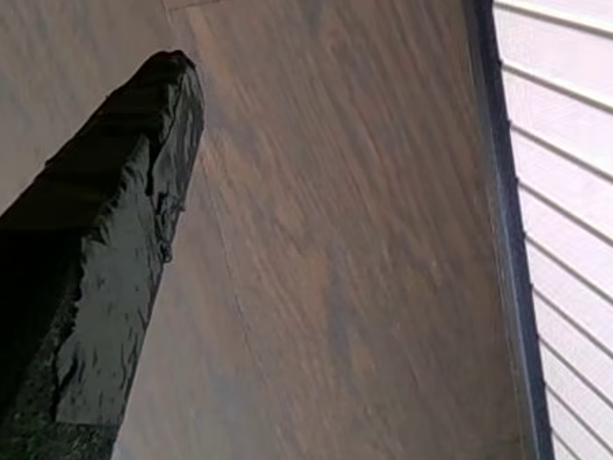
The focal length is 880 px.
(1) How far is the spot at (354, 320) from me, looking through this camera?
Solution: 43.3 centimetres
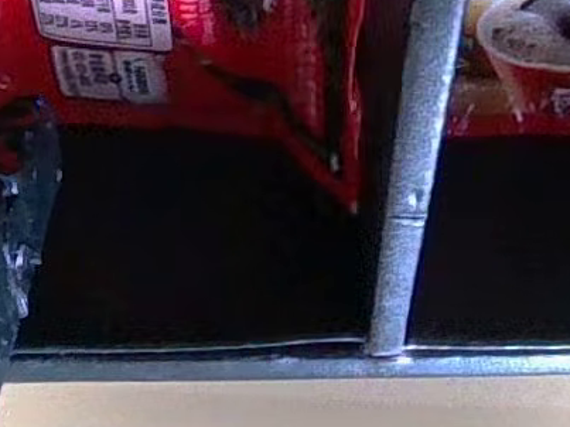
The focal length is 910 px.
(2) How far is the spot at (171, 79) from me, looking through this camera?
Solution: 14.4 centimetres
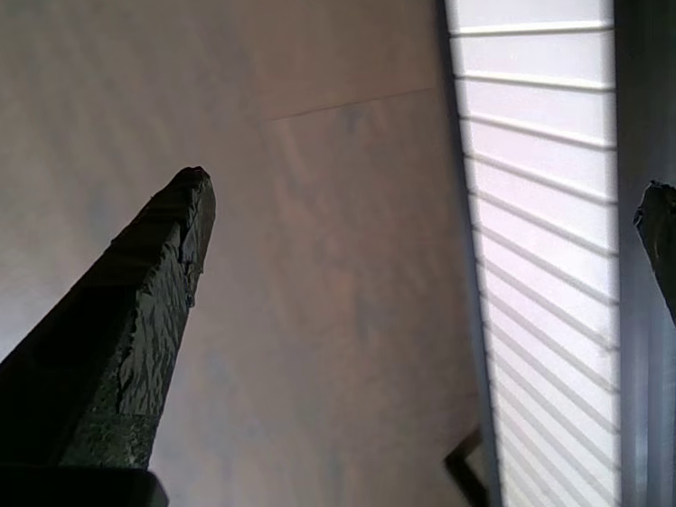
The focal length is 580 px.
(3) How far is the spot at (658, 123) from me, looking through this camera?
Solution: 15.6 centimetres
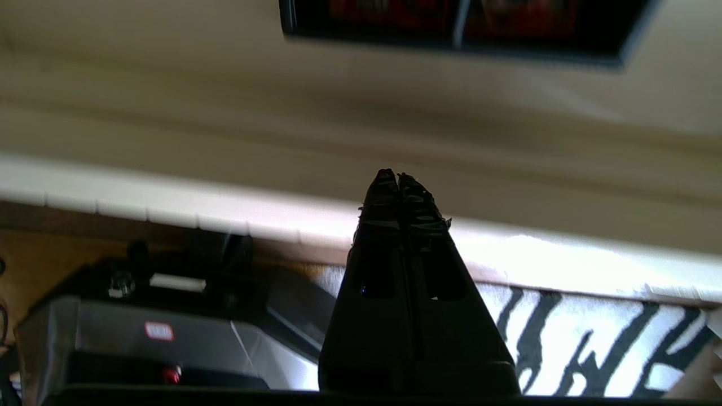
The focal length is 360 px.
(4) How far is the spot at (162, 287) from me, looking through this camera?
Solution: 45.7 centimetres
